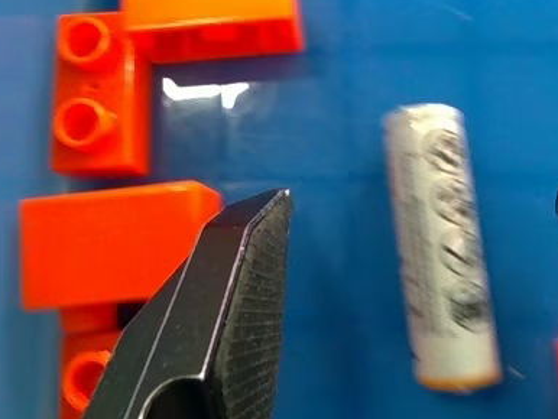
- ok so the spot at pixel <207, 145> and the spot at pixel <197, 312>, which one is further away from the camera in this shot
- The spot at pixel <207, 145>.
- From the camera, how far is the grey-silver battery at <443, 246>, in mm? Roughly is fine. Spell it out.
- One hundred four millimetres.
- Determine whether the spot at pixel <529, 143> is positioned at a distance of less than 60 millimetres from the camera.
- Nope.
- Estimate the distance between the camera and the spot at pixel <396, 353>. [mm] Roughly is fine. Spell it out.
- One hundred seventeen millimetres.
